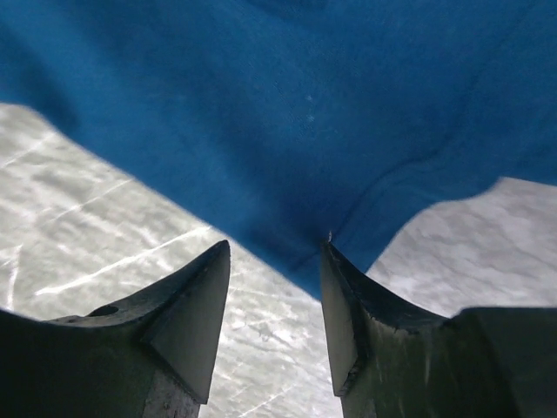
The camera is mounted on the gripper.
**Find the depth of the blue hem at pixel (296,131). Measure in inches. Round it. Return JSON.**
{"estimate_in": 5}

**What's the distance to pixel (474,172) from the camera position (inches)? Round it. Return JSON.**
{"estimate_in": 5}

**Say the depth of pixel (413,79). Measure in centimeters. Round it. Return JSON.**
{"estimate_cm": 12}

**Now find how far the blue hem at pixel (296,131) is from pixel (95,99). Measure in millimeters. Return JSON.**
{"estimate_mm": 85}

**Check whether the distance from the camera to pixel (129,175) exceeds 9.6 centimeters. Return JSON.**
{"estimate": true}

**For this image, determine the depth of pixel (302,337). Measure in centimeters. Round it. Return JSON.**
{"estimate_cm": 22}

